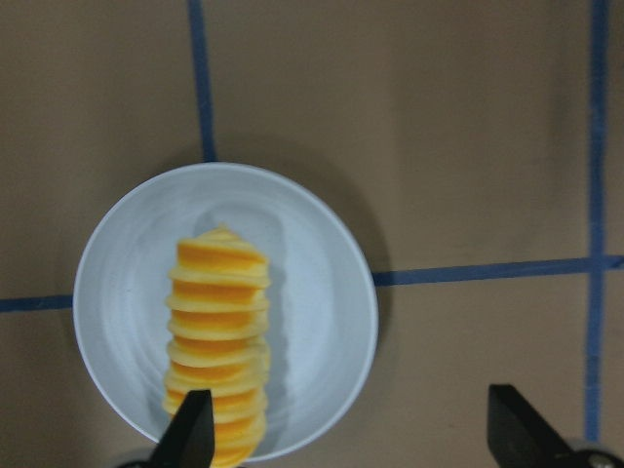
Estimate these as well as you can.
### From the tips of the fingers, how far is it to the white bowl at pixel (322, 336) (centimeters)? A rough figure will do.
15 cm

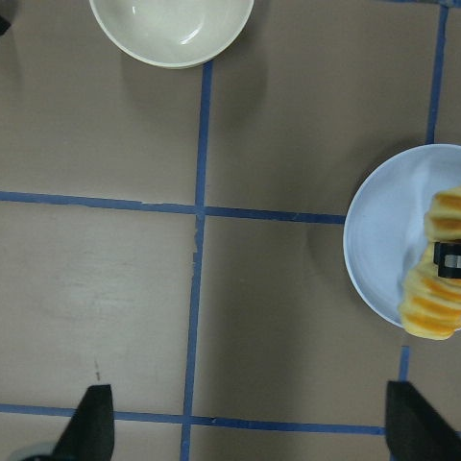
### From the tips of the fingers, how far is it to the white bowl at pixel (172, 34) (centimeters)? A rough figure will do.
39 cm

